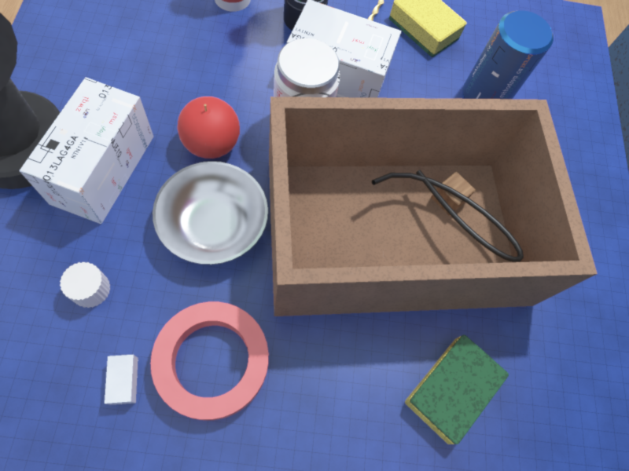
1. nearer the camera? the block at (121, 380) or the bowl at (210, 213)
the block
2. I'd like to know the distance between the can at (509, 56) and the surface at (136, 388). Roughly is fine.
22 inches
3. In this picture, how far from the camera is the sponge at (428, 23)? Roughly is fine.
27 inches
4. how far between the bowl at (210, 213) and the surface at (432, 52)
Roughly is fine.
15 inches
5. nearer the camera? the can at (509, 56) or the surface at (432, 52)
the can at (509, 56)
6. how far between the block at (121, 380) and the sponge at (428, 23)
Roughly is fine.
23 inches
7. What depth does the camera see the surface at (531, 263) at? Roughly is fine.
18 inches
